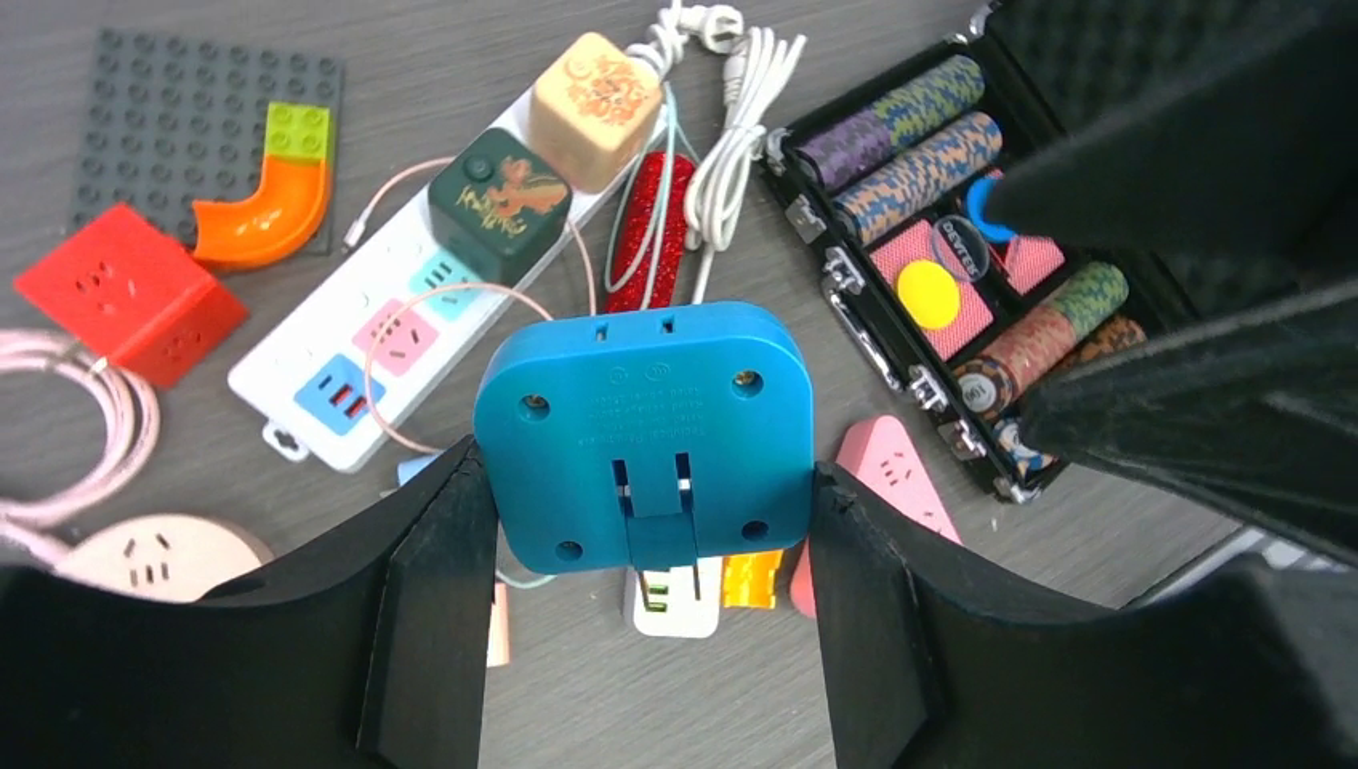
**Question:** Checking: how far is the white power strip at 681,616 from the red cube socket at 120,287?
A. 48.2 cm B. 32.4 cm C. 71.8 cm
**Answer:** B.

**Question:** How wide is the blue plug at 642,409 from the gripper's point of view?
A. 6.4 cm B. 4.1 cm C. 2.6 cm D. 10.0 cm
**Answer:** A.

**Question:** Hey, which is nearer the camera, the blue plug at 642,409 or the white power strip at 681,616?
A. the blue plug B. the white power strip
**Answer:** A.

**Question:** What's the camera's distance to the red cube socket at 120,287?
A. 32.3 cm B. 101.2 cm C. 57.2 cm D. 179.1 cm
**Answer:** A.

